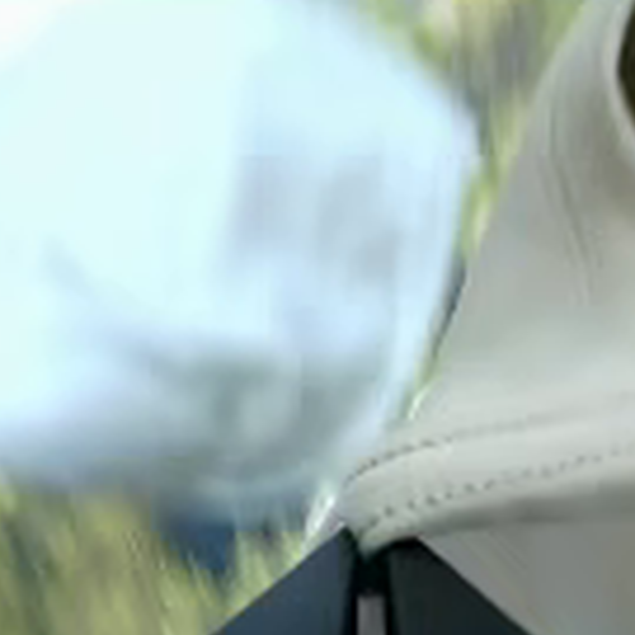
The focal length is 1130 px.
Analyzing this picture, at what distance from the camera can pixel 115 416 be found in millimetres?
557

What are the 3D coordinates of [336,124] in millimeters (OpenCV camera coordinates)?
(10, -100, 593)

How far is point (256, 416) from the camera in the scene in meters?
0.571

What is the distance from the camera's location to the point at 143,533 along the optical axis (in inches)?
22.93

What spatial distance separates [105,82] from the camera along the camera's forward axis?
60.6 centimetres

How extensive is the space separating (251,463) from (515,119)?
240mm

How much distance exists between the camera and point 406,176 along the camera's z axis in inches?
23.53

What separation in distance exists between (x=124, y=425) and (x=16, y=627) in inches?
4.82

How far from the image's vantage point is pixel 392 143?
59.9 cm

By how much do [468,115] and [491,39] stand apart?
52mm

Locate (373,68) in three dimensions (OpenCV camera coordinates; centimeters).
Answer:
(3.0, -13.4, 61.8)

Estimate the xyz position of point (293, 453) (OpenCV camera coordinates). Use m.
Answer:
(-0.012, 0.071, 0.588)

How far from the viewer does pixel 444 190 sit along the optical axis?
602mm

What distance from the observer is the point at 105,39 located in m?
0.617

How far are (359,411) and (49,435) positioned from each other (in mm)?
158

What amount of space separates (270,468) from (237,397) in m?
0.049

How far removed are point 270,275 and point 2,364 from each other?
0.141m

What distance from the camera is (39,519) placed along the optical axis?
599mm
